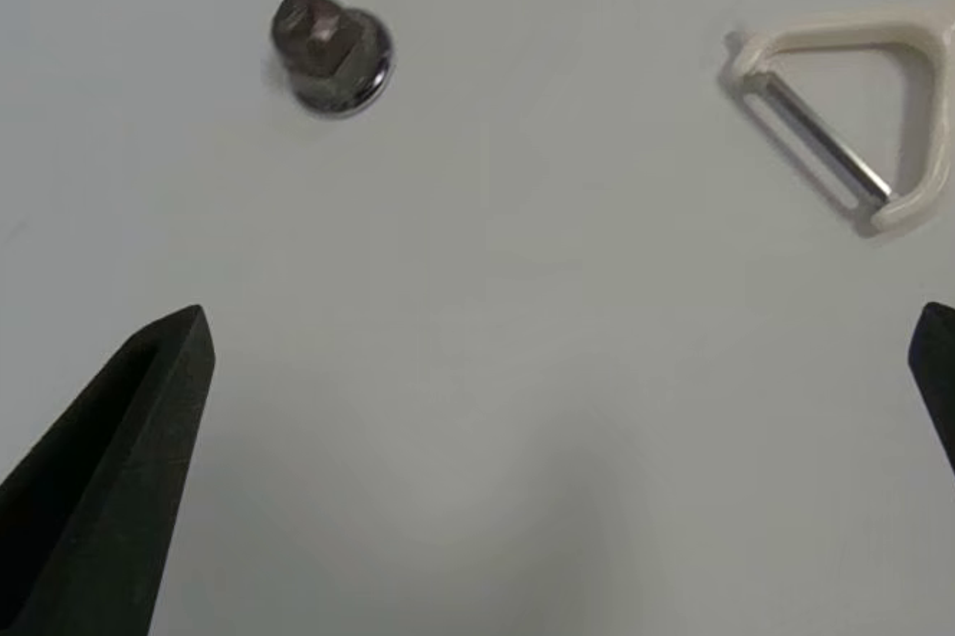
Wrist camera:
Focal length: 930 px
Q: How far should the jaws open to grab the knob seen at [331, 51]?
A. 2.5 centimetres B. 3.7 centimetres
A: B
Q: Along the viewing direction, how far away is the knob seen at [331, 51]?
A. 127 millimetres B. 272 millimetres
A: B
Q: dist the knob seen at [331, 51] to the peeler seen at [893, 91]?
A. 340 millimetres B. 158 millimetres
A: B
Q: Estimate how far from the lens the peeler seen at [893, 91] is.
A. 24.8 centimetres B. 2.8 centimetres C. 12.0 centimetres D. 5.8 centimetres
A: A
